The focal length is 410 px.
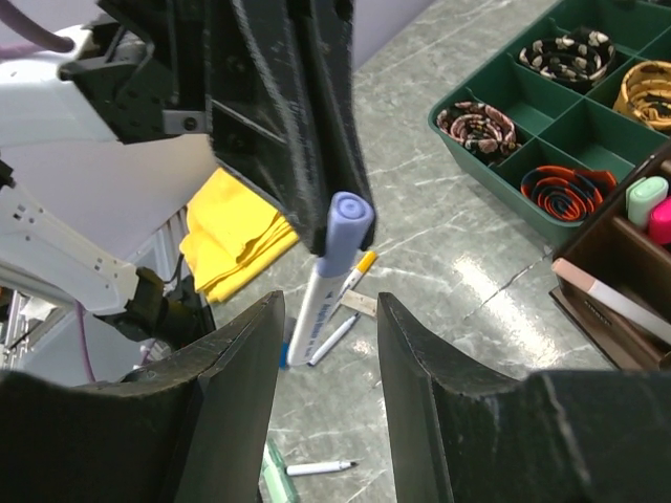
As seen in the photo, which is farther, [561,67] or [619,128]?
[561,67]

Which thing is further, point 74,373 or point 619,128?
point 74,373

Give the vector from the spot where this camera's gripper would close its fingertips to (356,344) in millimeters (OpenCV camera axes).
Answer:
(22, 94, 342)

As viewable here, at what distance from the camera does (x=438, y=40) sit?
2.230 feet

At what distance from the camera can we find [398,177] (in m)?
0.582

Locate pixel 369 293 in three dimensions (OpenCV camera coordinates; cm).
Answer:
(3.3, 5.6, 51.6)

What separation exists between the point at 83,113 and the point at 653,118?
18.56 inches

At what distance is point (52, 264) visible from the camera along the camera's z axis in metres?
0.445

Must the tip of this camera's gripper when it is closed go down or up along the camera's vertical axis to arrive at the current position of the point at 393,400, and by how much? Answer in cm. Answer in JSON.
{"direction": "down", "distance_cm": 1.9}

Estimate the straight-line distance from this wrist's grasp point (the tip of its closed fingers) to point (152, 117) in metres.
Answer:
0.183

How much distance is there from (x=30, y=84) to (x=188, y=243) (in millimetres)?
507

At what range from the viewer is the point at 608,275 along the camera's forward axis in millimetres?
353

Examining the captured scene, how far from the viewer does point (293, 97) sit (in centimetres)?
12.7

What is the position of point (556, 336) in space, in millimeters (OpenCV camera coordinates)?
(200, 82, 384)

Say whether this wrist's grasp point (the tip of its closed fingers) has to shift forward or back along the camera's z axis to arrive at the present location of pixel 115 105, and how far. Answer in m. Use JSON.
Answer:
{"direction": "forward", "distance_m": 0.102}

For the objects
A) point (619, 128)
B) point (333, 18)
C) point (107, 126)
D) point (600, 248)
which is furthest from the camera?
point (619, 128)

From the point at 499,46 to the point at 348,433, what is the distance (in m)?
0.567

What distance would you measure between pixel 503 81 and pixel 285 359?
43.9 cm

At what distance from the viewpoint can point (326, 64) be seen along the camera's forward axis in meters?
0.132

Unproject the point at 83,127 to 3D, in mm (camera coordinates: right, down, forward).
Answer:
(-174, -82, 273)

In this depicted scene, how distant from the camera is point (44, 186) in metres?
0.714

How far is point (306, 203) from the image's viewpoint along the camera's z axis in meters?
0.126

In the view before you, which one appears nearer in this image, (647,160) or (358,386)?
(647,160)

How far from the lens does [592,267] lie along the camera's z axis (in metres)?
0.340

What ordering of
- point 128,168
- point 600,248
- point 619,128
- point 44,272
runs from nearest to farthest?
1. point 600,248
2. point 619,128
3. point 44,272
4. point 128,168

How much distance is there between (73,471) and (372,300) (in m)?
0.460

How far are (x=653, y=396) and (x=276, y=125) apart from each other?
132mm
